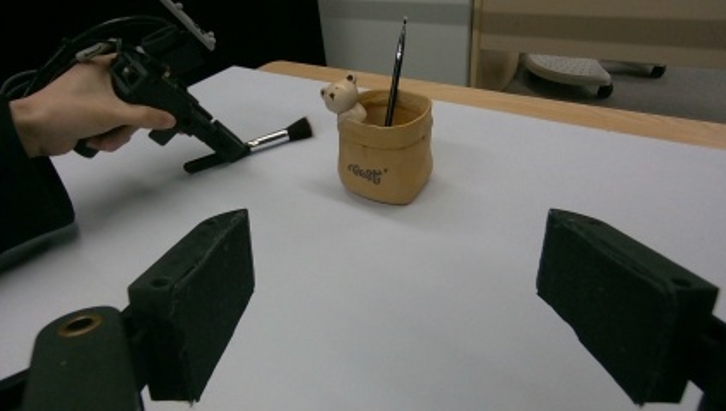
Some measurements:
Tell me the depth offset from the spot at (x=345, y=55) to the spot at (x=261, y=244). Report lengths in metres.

Looks like -1.43 metres.

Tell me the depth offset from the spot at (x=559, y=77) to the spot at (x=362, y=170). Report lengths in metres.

Looks like -1.39 metres.

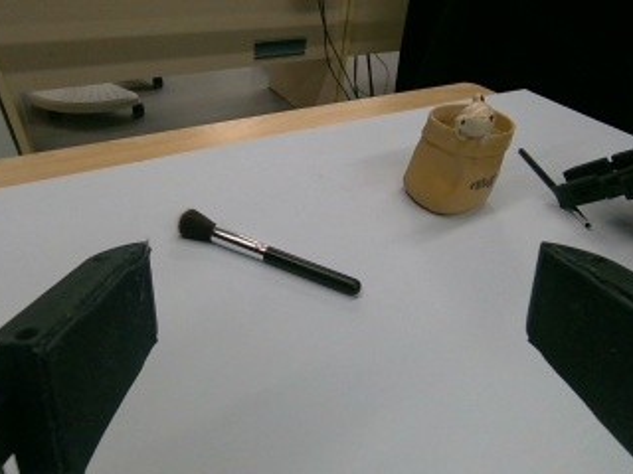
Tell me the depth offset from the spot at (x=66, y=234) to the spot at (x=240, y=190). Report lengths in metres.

Looks like 0.07 metres.

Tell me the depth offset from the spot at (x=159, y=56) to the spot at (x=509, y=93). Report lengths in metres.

Looks like -0.71 metres.

